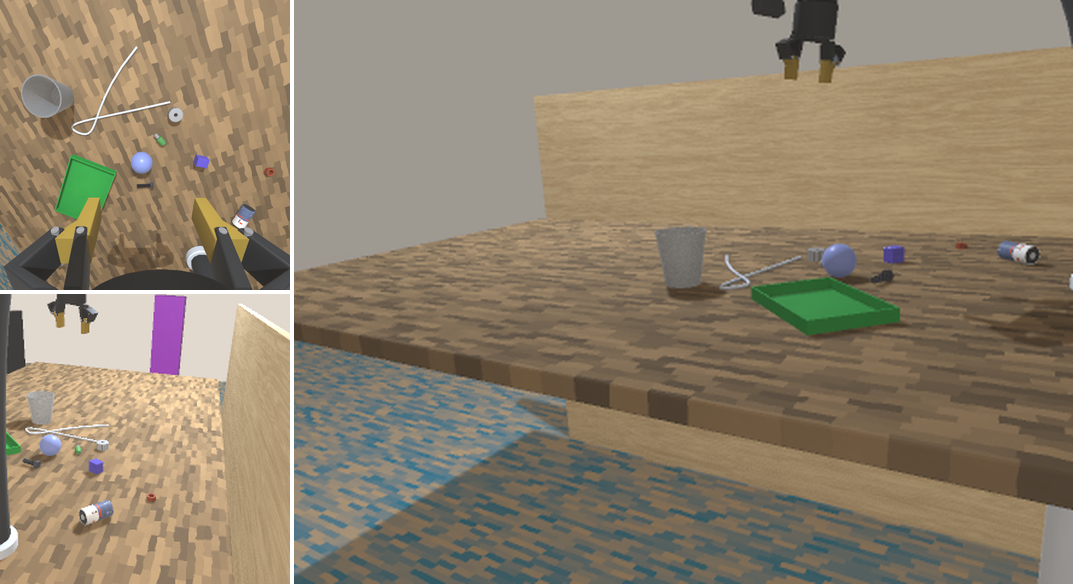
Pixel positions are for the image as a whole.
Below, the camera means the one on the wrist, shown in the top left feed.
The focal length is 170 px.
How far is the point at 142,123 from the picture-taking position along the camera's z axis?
1.449ft

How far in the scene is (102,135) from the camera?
451 millimetres

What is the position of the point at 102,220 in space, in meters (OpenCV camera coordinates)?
(-0.136, 0.239, 0.527)

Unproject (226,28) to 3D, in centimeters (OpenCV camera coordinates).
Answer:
(17.6, -25.4, 38.4)

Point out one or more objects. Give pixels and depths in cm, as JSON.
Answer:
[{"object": "plug", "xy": [159, 139], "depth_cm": 43.7}, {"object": "gear", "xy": [177, 115], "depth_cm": 41.6}, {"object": "ball", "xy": [141, 162], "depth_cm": 41.3}, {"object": "block", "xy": [201, 161], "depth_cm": 44.0}, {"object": "bolt", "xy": [145, 185], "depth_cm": 47.7}, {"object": "tray", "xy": [83, 185], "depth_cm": 49.1}]

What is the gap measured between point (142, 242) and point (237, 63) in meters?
0.57

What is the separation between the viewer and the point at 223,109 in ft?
1.42

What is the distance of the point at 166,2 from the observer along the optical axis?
0.37 meters

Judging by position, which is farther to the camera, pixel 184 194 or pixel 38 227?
pixel 38 227

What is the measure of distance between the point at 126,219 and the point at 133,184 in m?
0.12

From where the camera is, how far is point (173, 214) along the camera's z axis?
0.52 m

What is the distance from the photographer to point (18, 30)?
15.03 inches

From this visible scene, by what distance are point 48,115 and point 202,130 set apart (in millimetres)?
369

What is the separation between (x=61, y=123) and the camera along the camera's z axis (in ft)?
1.45

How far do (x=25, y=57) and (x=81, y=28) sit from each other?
6.17 inches

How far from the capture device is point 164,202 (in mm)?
506
